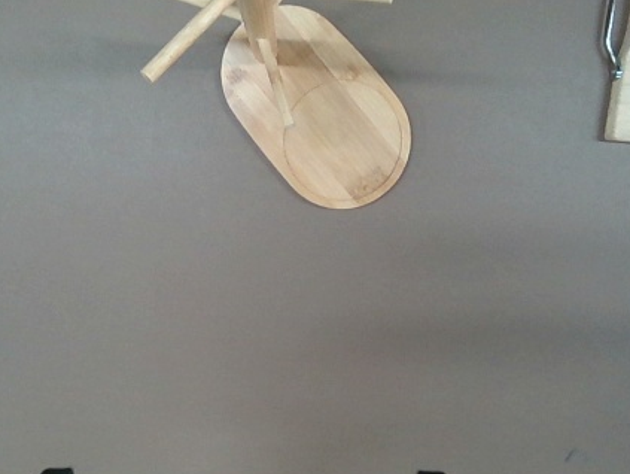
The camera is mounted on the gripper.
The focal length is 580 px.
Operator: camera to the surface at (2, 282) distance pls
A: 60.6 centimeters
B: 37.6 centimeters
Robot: A
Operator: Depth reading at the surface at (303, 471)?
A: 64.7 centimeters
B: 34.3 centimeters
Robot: A
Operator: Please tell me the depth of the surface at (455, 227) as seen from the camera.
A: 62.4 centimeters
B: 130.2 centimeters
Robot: A
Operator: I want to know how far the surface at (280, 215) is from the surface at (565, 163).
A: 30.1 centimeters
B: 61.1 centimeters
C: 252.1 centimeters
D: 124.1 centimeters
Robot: A
